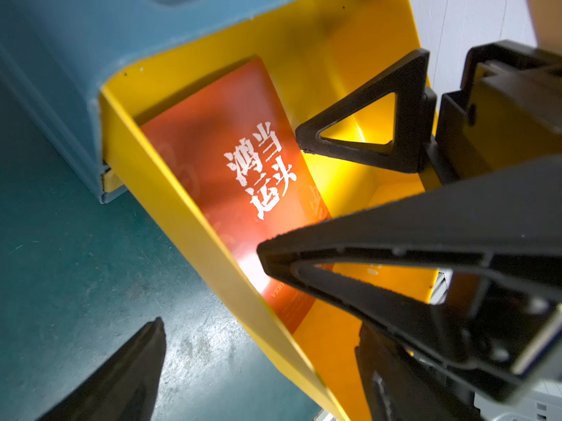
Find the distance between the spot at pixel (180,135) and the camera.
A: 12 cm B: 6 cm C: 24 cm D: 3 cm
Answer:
A
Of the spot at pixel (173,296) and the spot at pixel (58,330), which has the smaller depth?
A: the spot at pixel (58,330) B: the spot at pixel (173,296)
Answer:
A
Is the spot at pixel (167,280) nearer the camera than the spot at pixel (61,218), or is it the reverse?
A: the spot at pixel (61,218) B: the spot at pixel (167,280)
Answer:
A
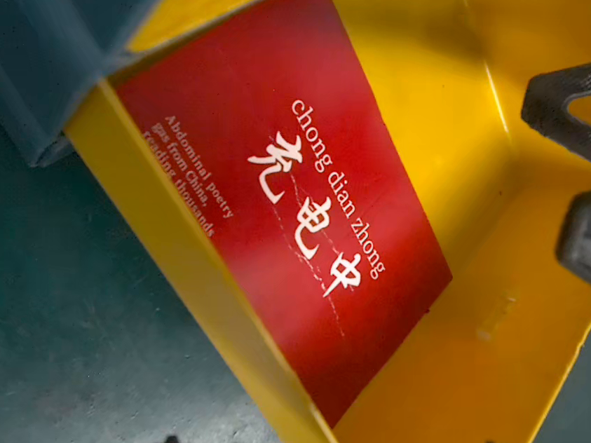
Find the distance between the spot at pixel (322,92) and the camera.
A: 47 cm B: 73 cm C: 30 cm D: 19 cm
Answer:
D
